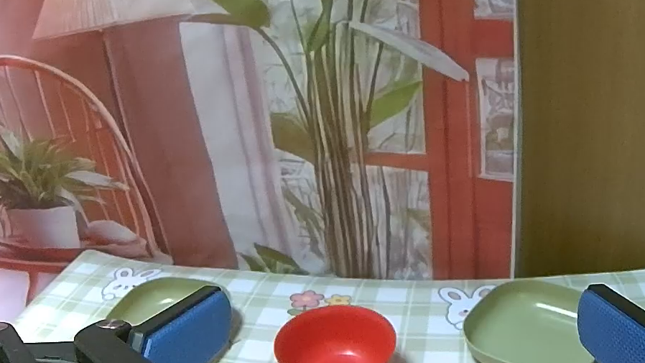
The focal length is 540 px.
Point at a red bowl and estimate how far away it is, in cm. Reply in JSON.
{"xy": [335, 351], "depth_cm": 52.7}
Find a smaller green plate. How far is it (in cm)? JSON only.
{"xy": [522, 331], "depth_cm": 55.4}
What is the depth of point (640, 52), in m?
0.59
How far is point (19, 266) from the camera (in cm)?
76.9
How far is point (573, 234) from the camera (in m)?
0.70
